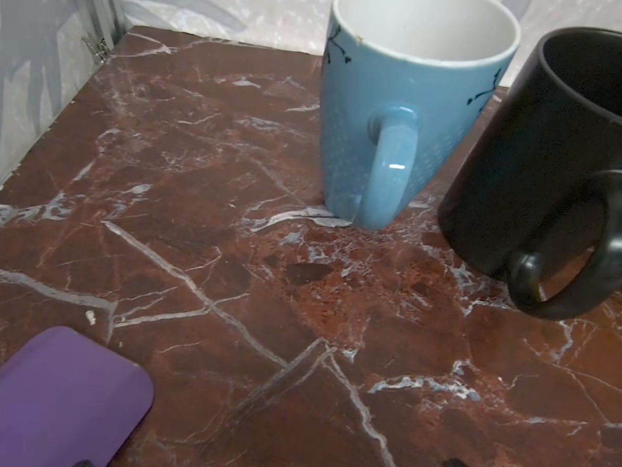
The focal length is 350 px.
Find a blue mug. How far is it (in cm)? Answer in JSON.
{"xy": [413, 96], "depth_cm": 14.0}
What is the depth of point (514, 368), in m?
0.183
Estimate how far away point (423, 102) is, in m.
0.142
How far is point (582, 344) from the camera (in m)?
0.192
